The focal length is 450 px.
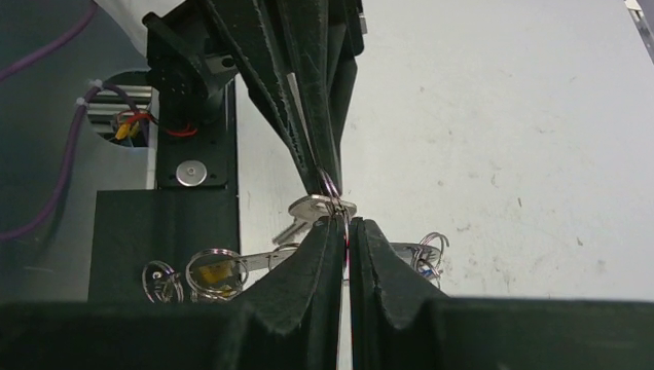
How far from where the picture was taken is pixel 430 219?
1.694 ft

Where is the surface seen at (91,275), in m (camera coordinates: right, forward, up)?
(-0.212, 0.417, -0.082)

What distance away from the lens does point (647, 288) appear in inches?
21.50

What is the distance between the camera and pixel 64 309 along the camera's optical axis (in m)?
0.036

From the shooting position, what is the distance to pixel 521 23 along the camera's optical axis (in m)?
0.687

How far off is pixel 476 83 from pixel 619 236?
11.04 inches

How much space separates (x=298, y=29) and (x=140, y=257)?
34.4cm

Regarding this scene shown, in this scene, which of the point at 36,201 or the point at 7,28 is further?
the point at 7,28

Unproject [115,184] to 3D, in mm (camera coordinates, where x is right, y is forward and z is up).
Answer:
(-209, 456, 1)

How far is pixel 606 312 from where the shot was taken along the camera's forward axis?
0.034 m

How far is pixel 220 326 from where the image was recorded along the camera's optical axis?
3.7cm

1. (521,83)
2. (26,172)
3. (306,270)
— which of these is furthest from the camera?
(521,83)

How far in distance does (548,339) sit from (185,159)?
473 millimetres

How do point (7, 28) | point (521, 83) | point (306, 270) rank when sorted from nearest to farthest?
point (306, 270)
point (7, 28)
point (521, 83)

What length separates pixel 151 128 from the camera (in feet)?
1.583

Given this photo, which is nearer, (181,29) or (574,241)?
(181,29)

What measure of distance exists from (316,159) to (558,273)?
18.65 inches

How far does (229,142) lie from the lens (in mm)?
500

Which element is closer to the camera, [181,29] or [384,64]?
[181,29]

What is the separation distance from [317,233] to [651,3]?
0.949m

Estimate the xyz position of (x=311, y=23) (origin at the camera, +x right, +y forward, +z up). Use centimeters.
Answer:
(-0.5, 15.5, 5.7)

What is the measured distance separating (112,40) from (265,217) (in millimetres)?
271

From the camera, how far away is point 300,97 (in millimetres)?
162
